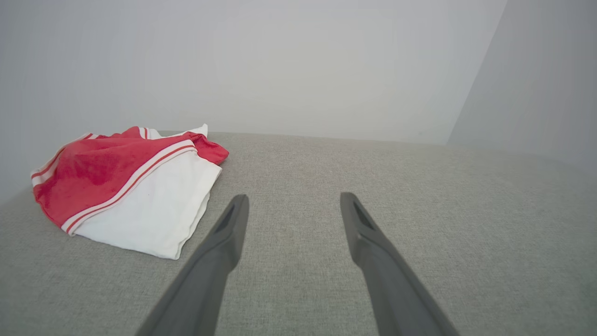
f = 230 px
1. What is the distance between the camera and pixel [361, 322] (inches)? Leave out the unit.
7.1
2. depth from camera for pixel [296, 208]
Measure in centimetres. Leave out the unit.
27.1
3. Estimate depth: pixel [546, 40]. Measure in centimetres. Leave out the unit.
58.7
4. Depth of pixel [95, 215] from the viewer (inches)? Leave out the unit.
9.5
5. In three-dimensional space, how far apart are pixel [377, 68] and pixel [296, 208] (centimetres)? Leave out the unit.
50.7
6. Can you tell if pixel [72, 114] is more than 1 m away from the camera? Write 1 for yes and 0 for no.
0
